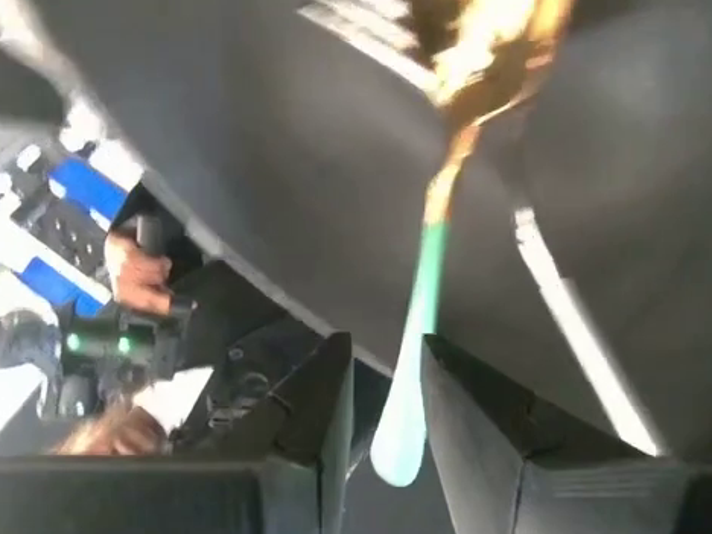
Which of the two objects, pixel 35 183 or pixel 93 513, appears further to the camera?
pixel 35 183

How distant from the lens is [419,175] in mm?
155

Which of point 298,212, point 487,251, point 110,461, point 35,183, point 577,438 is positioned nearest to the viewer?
point 110,461

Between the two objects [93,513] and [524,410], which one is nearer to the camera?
[93,513]

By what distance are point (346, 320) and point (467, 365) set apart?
79 mm

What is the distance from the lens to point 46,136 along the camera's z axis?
109 mm

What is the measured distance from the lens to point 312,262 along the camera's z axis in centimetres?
16.6

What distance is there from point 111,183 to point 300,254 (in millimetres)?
2944

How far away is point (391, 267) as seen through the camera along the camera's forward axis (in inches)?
6.39

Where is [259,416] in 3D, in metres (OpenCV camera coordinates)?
(-0.013, 0.021, 0.067)

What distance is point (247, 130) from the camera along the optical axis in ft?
0.507

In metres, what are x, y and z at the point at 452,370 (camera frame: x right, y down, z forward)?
(0.017, 0.018, 0.085)

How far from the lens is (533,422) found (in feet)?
0.217

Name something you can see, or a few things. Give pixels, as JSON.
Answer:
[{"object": "green handle", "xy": [408, 379]}]

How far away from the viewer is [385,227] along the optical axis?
6.37 inches

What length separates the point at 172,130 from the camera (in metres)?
0.147

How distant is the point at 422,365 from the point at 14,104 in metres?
0.104

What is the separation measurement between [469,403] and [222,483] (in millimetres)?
49
